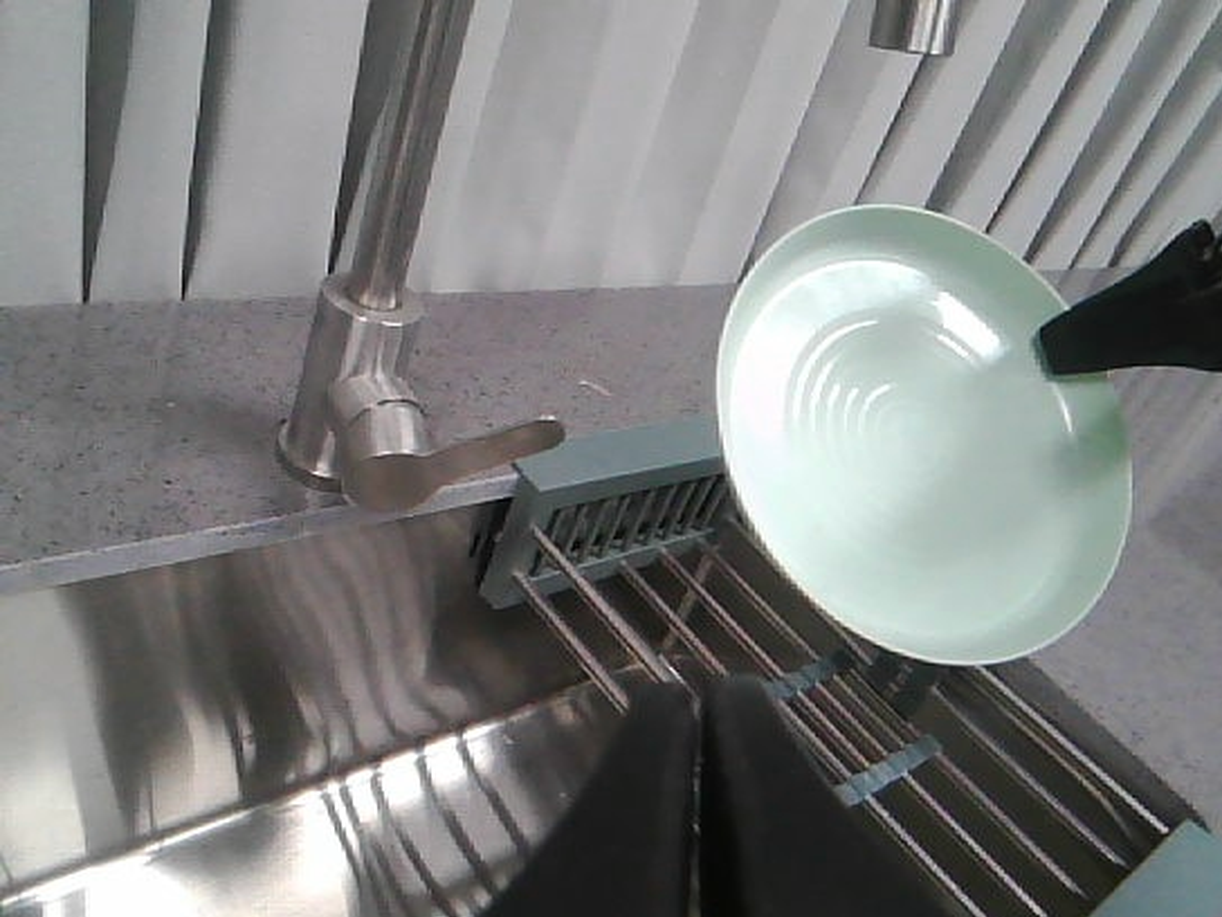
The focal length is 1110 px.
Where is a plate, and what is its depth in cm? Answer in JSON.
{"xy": [935, 484], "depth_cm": 44.3}
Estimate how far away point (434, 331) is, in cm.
65.2
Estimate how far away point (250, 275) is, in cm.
59.9
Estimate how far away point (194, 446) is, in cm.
49.9
